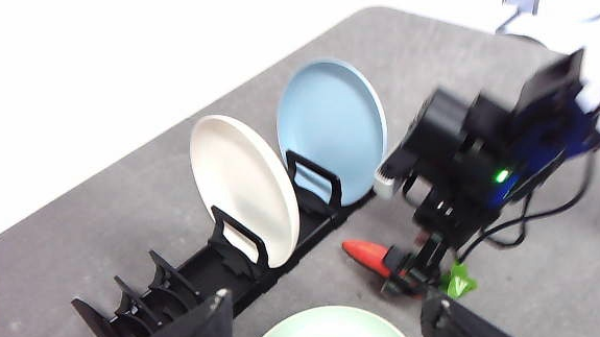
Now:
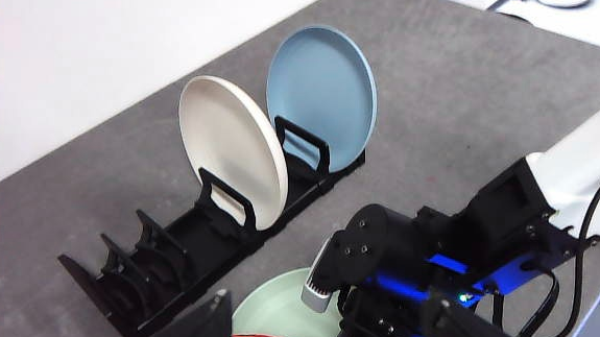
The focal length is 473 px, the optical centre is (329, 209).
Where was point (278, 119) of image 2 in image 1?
[289, 153]
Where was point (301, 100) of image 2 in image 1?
[311, 133]
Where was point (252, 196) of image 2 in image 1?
[263, 234]
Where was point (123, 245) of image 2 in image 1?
[136, 287]
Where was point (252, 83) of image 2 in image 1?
[261, 117]
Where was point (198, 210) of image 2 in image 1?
[211, 248]
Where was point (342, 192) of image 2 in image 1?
[356, 225]
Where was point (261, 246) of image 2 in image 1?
[274, 284]
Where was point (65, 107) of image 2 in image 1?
[80, 148]
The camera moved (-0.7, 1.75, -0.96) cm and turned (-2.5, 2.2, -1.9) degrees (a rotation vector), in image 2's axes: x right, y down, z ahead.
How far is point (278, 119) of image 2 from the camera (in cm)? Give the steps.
Match in image 1: (289, 153)
Lens distortion: small
With the camera's turn undone = (289, 153) rotated by (2.5, -2.2, 1.9) degrees = (273, 130)
Disparity in y = 130 - 119 = 11 px
Pixels from centre = 130 - 209 = -79 px
Depth = (focal length · move down - pixels from centre · move ahead) / disparity = (473 · 1.75 - (-79) · (-0.96)) / 11 = (827.75 - 75.84) / 11 = 751.91 / 11 = 68.4 cm
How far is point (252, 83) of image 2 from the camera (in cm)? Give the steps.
Match in image 1: (261, 117)
Lens distortion: small
With the camera's turn undone = (261, 117) rotated by (2.5, -2.2, 1.9) degrees = (245, 92)
Disparity in y = 92 - 83 = 9 px, too small to triangulate
Depth ≈ 88.1 cm
